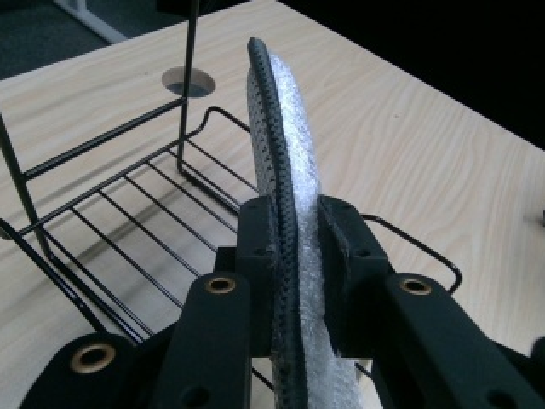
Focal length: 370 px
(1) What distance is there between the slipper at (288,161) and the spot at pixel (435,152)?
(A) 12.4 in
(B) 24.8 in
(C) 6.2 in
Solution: A
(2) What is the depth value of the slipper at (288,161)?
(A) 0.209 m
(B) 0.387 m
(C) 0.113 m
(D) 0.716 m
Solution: C
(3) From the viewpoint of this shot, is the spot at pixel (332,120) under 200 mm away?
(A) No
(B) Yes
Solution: A
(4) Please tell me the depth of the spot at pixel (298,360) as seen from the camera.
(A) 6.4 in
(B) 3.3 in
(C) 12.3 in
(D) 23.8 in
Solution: B
